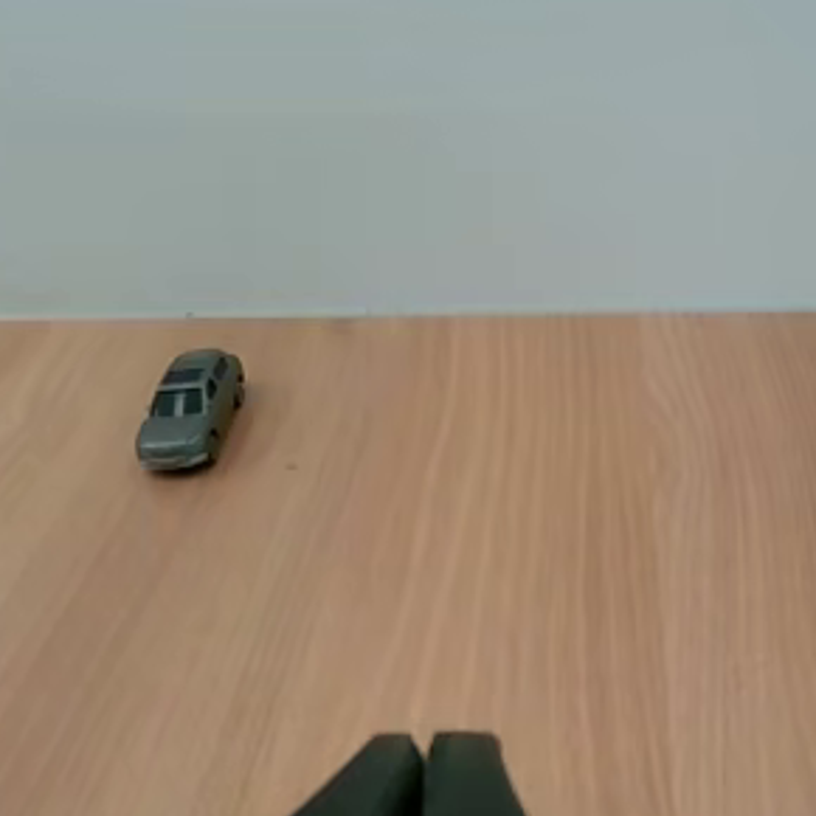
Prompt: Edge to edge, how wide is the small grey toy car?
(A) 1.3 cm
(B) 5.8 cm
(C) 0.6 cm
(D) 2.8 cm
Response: D

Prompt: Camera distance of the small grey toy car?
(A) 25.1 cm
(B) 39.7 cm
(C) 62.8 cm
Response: B

